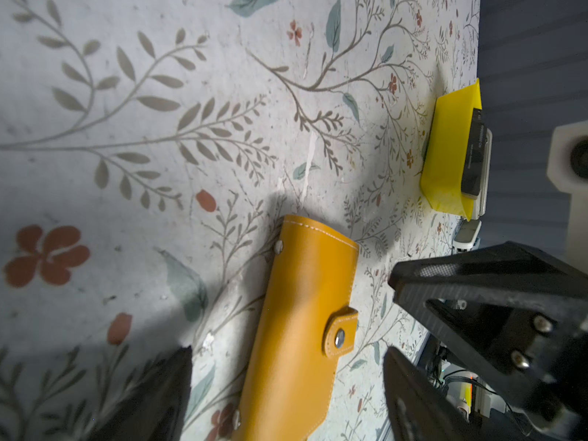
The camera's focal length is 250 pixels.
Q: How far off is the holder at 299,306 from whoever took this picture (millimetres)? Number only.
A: 114
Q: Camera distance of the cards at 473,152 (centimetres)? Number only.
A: 28.7
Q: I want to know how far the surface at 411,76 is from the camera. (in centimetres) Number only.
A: 24.3
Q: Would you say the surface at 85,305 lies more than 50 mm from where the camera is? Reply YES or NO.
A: YES
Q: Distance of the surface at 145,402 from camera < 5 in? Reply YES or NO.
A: YES
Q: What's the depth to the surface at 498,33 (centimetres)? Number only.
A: 48.5
